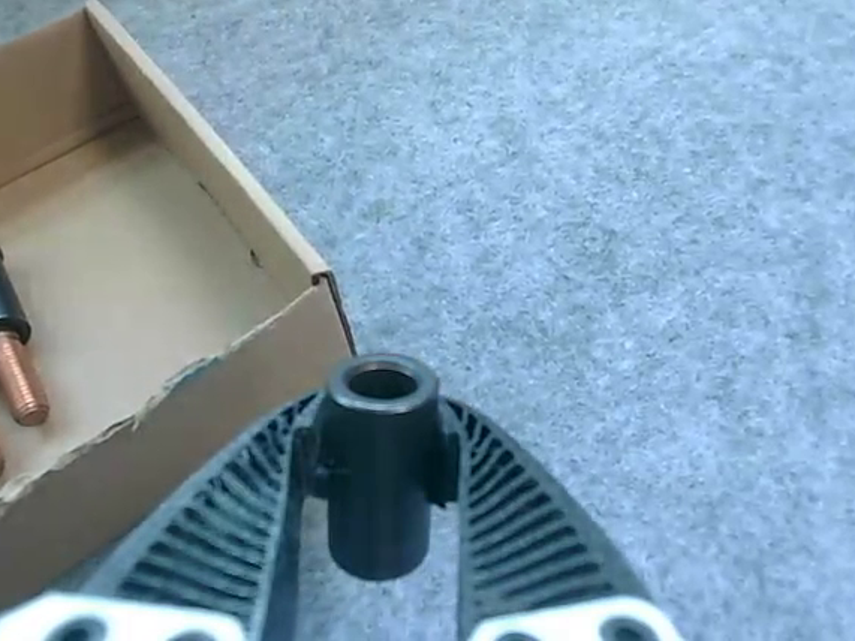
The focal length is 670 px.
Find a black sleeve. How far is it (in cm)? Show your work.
Position in the image: (378, 505)
Endpoints: (383, 355), (383, 580)
Size in pixels = 580 - 355 = 225 px
Actual size ≈ 4.1 cm
Distance = focal length * actual size / size in pixels = 670 * 4.1 / 225 = 12.2 cm
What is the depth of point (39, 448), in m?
0.198
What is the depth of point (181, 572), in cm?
8.2
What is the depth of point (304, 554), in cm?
17.7
